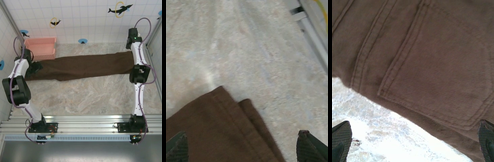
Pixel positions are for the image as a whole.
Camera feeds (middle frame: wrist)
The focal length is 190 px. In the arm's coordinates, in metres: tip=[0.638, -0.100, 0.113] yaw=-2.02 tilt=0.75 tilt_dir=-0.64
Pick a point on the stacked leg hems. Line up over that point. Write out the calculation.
Stacked leg hems: at (242, 115)
Where the gripper would land: (224, 134)
Error right in the picture ~ 0.018 m
Error up in the picture ~ 0.019 m
Picture right, in the arm's axes = (cos(yaw), sin(yaw)) = (cos(-2.02), sin(-2.02)) = (-0.434, -0.901)
Picture up, in the arm's axes = (-sin(yaw), cos(yaw)) = (0.901, -0.434)
Move = error right * picture right + error up * picture up = 0.018 * (-0.434, -0.901) + 0.019 * (0.901, -0.434) = (0.009, -0.024) m
New position = tip + move = (0.638, -0.100) + (0.009, -0.024) = (0.647, -0.124) m
Distance to move = sqrt(0.009**2 + (-0.024)**2) = 0.026 m
Lined up already (within 0.02 m)? 0.026 >= 0.02, so no
